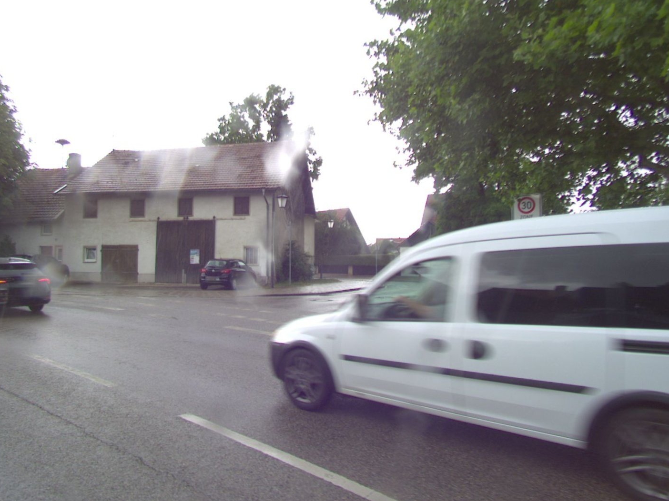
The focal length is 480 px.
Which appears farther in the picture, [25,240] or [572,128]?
[25,240]

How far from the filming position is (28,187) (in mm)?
31351

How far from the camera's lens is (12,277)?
1017 centimetres

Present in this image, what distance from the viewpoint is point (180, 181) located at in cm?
2724

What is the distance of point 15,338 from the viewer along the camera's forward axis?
8.35 meters

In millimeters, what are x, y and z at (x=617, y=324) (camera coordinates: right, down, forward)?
(1683, 432, 3071)

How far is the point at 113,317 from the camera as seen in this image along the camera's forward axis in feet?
37.2

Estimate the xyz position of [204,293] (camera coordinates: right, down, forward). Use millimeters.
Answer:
(-5492, 1764, 19527)

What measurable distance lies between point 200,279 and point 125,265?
826 cm

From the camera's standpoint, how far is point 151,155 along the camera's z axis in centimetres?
3191

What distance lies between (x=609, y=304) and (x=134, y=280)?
89.7 feet

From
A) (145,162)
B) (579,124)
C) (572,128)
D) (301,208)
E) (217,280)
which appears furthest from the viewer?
(301,208)

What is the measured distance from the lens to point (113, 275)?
2715 cm

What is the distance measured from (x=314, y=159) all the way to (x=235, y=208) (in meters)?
16.0

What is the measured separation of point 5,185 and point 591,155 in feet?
96.9

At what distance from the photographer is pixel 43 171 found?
33.2 meters

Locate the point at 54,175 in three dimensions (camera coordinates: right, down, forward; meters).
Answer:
(-20.43, -5.30, 32.57)

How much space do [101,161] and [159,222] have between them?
8878 millimetres

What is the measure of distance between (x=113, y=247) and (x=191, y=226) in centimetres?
515

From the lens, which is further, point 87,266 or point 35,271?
point 87,266

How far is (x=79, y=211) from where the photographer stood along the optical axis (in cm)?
2737

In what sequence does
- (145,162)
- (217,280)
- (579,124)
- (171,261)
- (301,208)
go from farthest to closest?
(301,208), (145,162), (171,261), (217,280), (579,124)

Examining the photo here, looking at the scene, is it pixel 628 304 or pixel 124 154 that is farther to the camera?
pixel 124 154
